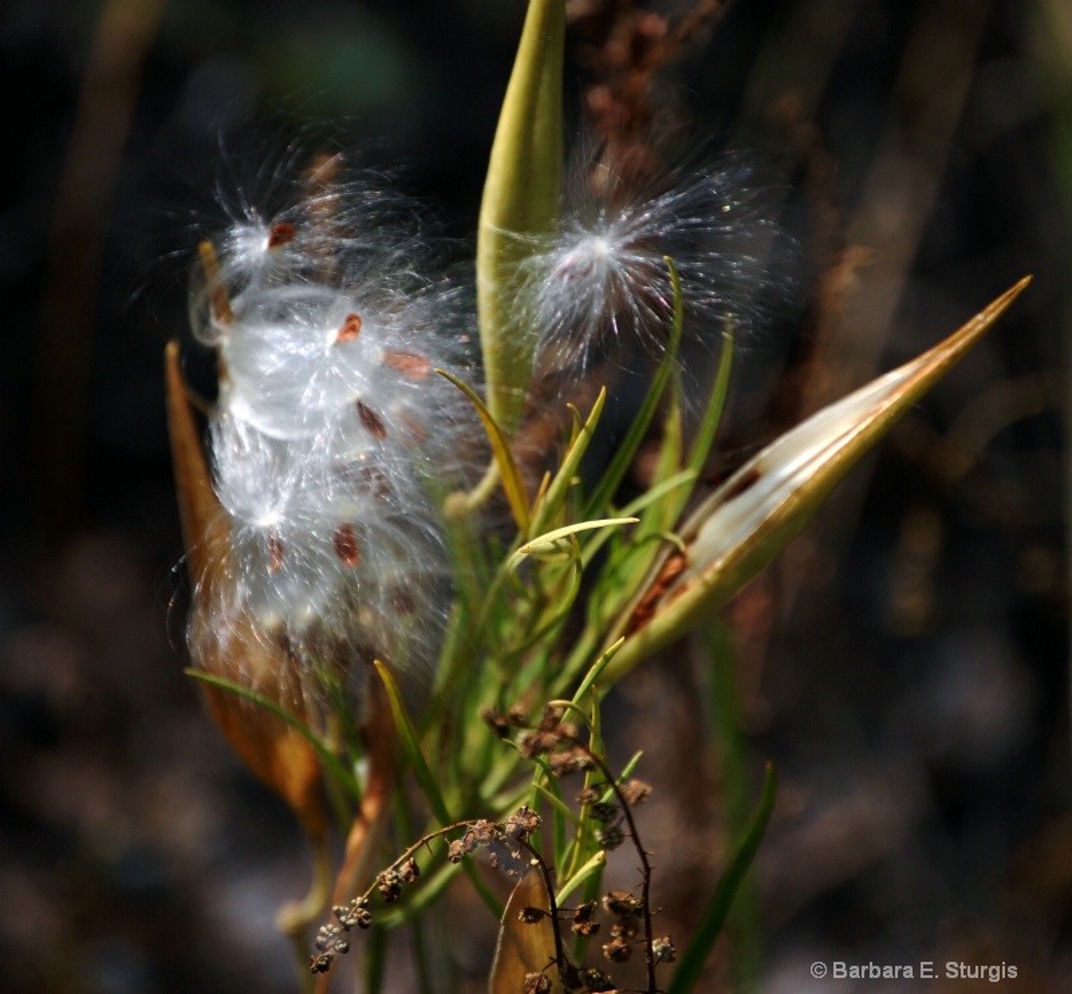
**Question:** If you measured the split open seed pod at <237, 643> with a tape, what would you get along its longest side in meters? Leave out the unit.
**Answer:** 0.086

**Question:** Let me check the distance from the split open seed pod at <237, 643> to the narrow green leaf at <646, 409>. (Unit: meters) Leave out the unit.
**Answer:** 0.076

